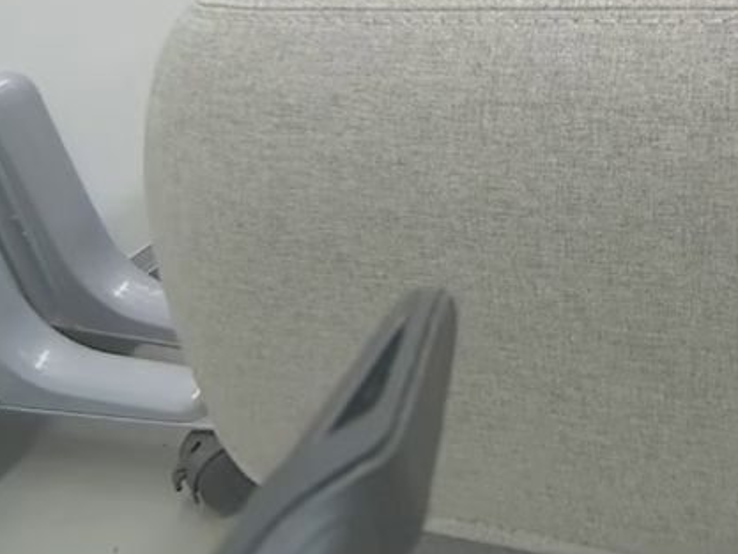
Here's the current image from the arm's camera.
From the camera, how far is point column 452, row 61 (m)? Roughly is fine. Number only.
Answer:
0.27
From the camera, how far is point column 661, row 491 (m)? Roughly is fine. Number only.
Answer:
0.30
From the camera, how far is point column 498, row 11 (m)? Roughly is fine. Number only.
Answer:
0.27
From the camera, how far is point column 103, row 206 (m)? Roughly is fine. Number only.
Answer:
0.70
